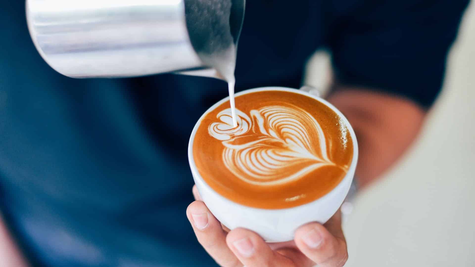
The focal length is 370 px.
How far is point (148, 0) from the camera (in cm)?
16.7
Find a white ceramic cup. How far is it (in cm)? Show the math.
Location: (273, 218)
Edges: (202, 198), (349, 188)
Span in pixels = sqrt((349 - 202)^2 + (198 - 188)^2) = 147 px
True span: about 8.7 cm
Depth = focal length * true span / span in pixels = 370 * 8.7 / 147 = 21.9 cm
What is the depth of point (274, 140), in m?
0.251
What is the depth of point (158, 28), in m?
0.171
